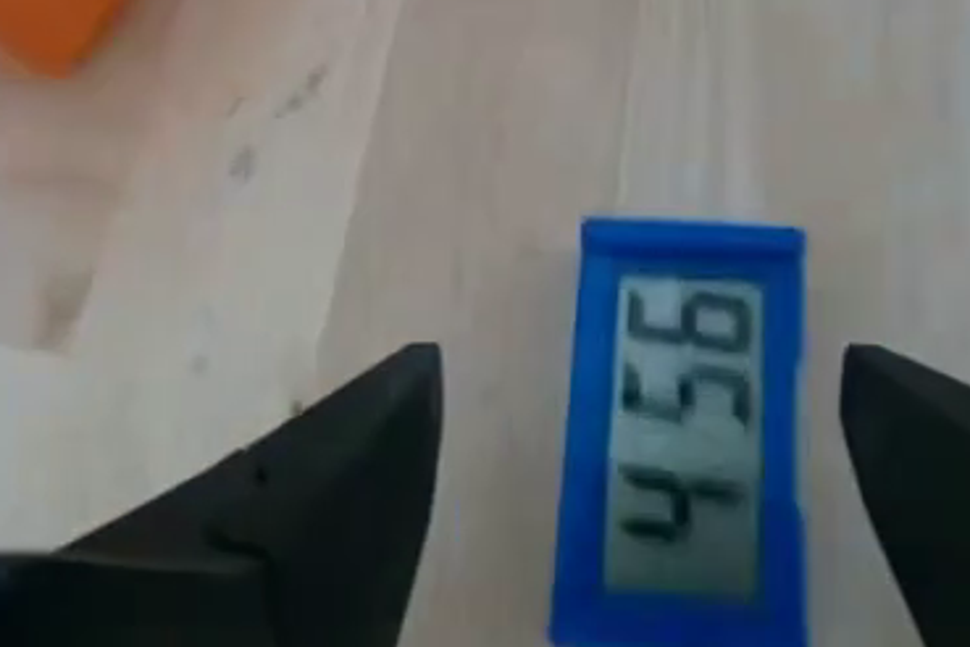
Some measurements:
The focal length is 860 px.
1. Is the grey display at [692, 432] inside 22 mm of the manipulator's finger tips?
Yes
